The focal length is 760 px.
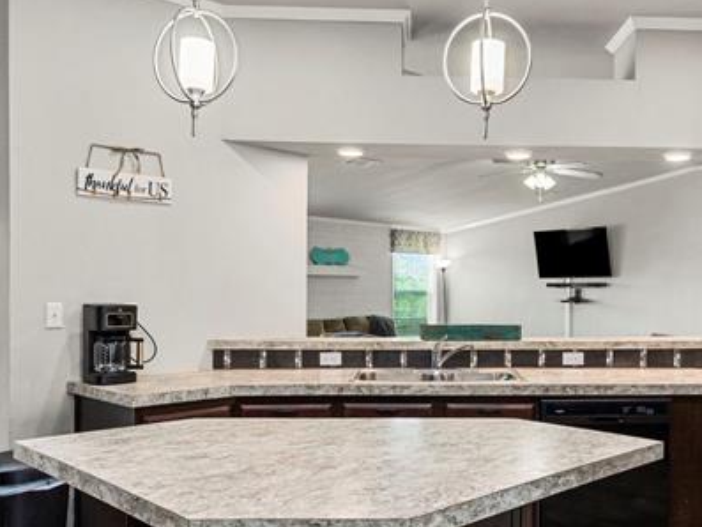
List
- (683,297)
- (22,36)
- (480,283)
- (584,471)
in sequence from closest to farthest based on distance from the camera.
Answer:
(584,471), (22,36), (683,297), (480,283)

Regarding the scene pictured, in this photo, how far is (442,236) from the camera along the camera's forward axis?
1114 cm

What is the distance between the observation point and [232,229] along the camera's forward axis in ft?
13.4

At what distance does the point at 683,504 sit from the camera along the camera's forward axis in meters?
3.09

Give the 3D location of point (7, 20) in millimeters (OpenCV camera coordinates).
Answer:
(-1416, -1022, 3462)

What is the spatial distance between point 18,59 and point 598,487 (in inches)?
121

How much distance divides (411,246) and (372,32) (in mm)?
6955

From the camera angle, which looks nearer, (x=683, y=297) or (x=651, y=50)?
(x=651, y=50)

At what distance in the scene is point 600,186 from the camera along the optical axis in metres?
8.21

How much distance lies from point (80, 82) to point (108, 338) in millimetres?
1159

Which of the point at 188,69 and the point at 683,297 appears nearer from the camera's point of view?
the point at 188,69

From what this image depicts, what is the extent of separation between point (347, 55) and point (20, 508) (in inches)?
101

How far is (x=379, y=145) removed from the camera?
4128mm

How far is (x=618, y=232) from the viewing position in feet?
26.8

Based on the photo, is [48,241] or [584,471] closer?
[584,471]

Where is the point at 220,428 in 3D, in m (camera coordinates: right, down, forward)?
(-0.32, 0.42, 1.99)

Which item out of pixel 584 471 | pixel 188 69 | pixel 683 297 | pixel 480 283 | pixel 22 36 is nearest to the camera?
pixel 584 471

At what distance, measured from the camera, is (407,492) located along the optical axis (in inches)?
52.2

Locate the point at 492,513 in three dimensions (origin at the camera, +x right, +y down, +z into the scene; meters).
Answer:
(0.25, 0.43, 1.29)

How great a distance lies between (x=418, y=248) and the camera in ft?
35.9

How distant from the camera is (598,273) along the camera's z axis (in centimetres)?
815

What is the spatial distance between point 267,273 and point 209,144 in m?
0.74

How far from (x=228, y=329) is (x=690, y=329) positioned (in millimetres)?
5277
